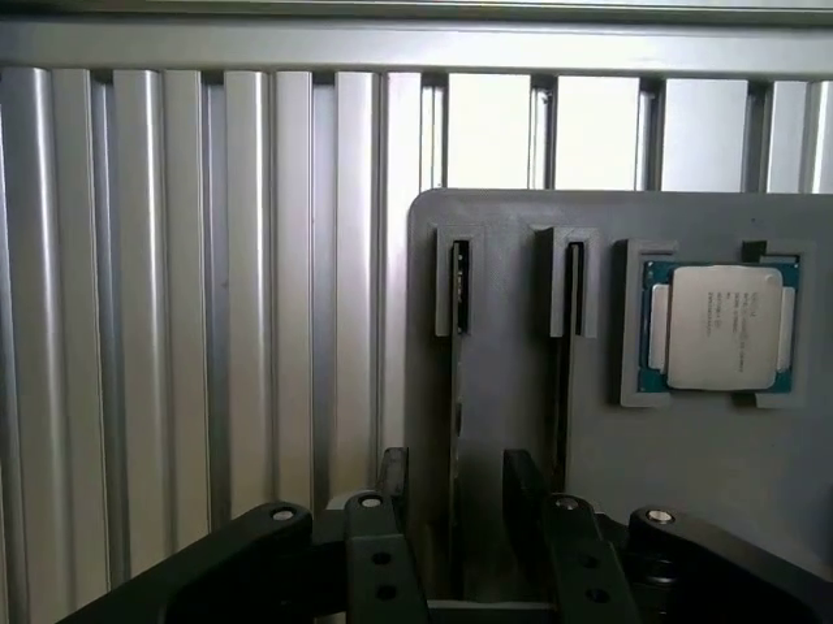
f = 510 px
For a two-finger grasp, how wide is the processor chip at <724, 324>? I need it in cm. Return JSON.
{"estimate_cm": 3.7}

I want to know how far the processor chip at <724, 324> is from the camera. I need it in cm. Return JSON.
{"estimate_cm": 17.0}

